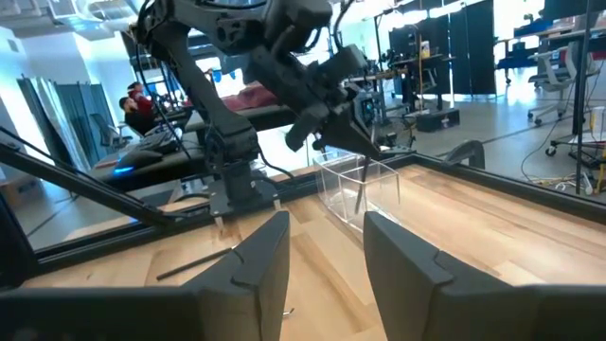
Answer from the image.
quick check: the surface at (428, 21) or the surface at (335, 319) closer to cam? the surface at (335, 319)
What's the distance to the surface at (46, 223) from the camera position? about 3129 mm
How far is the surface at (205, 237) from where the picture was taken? about 502 mm
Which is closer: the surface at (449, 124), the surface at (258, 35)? the surface at (258, 35)
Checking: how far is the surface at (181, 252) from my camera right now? about 468 mm
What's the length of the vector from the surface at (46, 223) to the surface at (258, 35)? about 3806 mm
